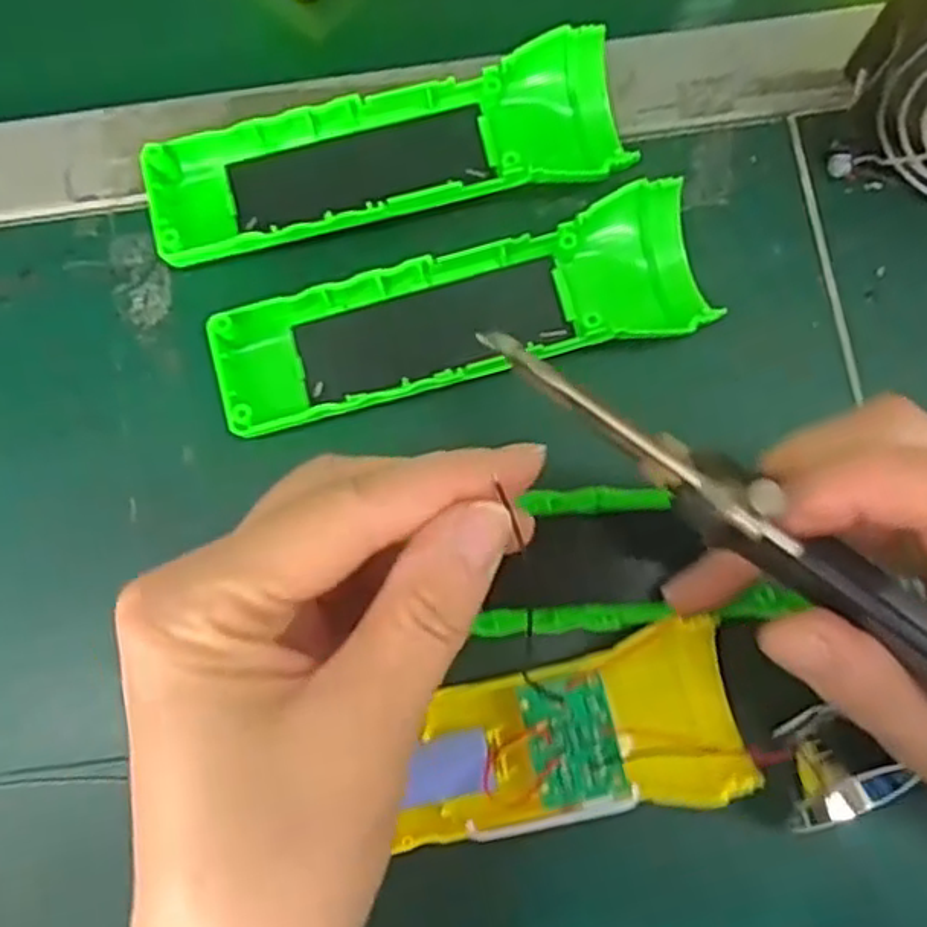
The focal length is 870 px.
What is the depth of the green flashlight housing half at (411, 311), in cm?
29.2
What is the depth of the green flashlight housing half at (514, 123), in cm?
30.0
